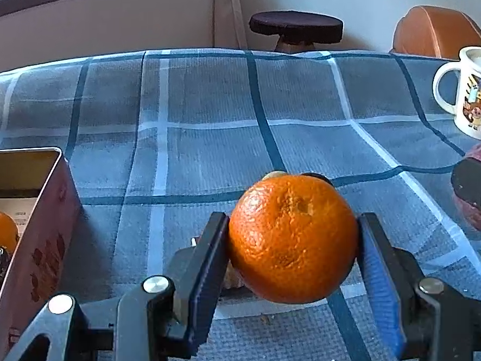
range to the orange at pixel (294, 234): 9.9 centimeters
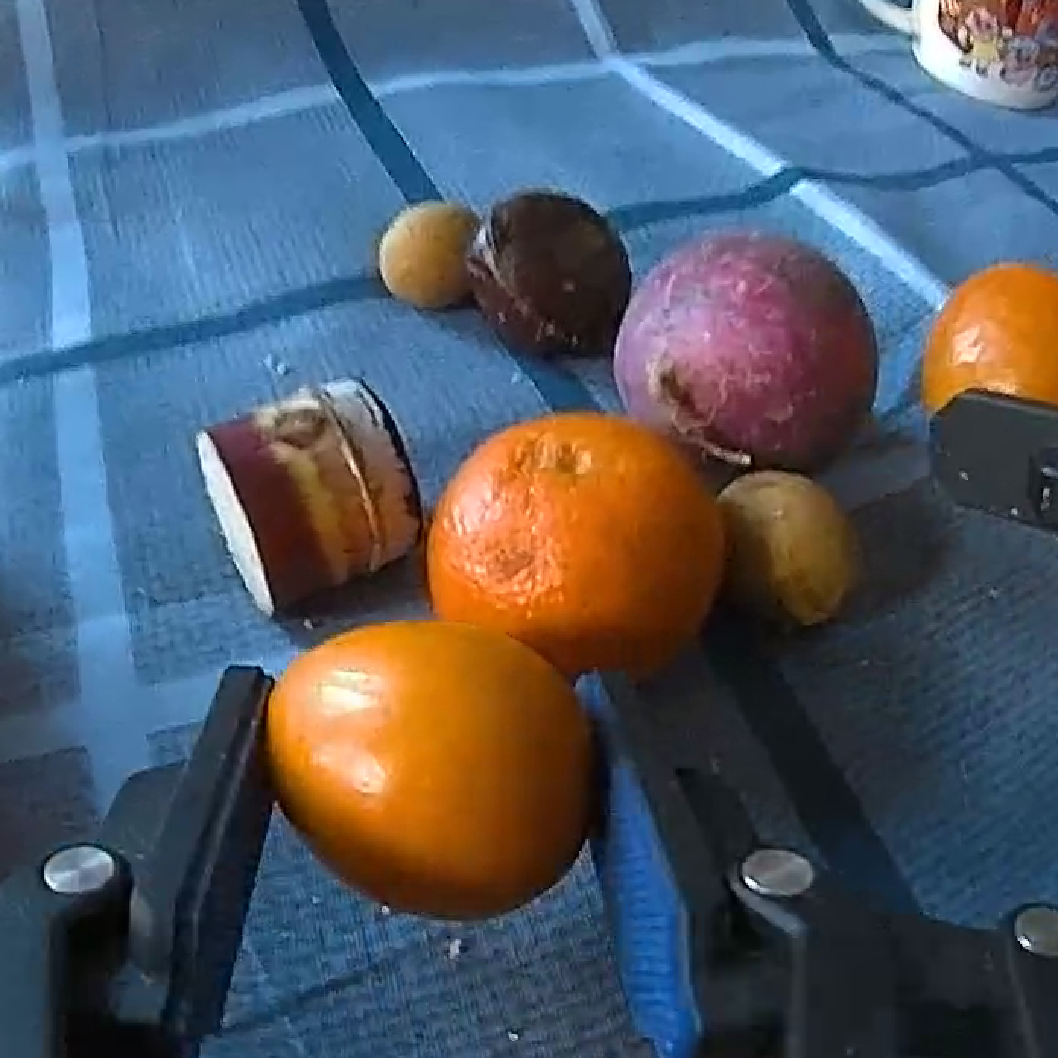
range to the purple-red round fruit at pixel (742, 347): 15.1 centimeters
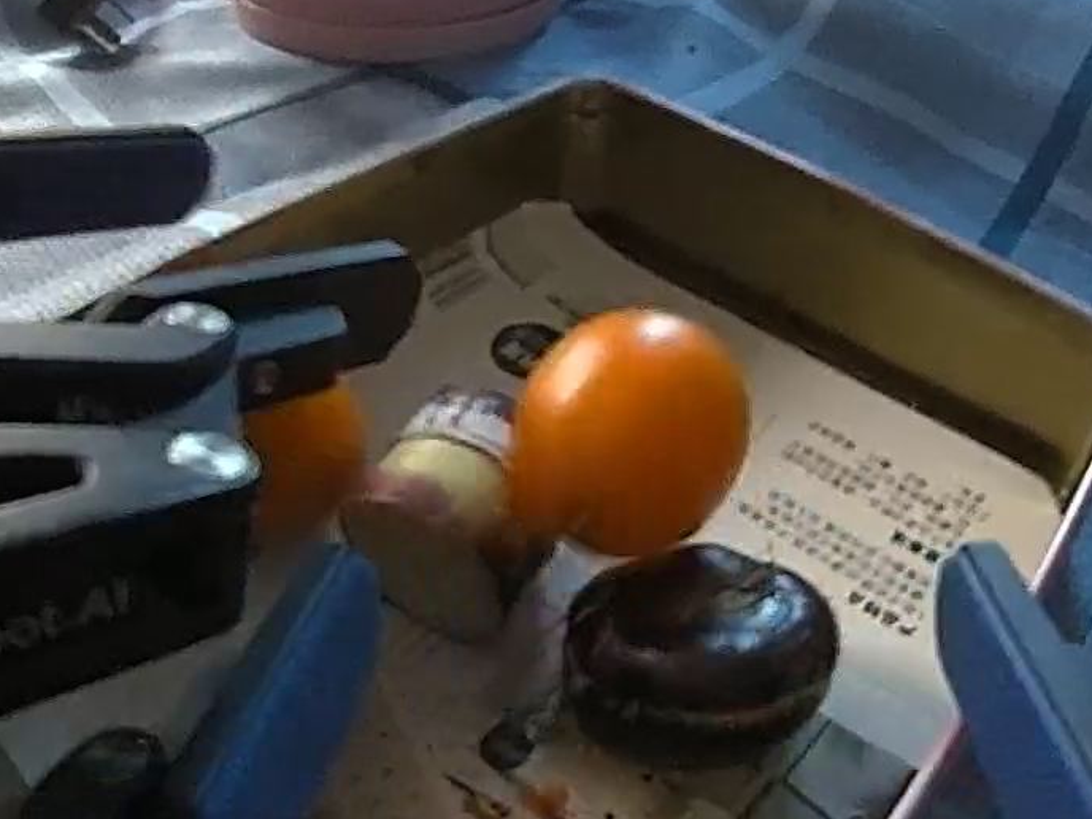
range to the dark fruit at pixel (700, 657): 13.2 centimeters
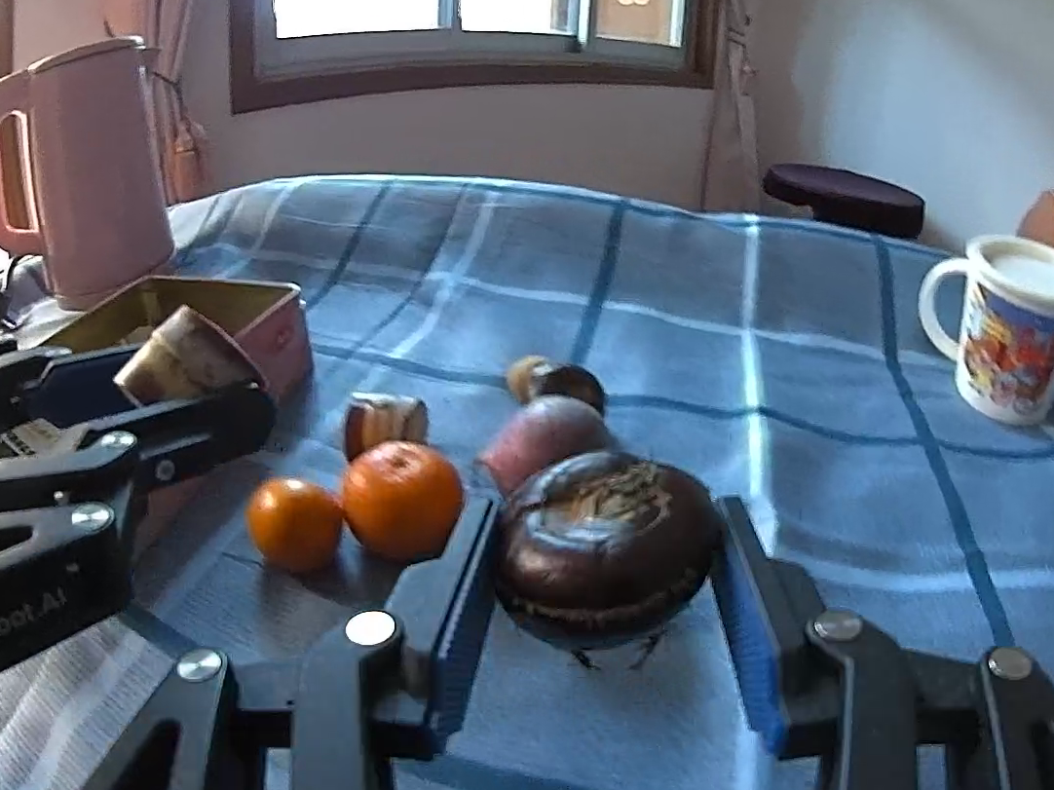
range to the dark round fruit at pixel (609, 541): 9.7 centimeters
